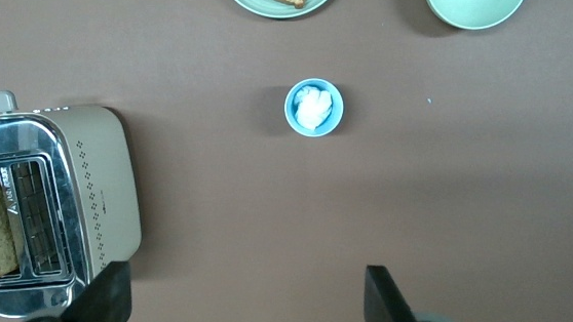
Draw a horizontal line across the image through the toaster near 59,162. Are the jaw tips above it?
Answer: No.
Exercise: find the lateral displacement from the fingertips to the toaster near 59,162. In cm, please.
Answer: Probably 23.8 cm to the left.
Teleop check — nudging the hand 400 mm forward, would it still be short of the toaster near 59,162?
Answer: no
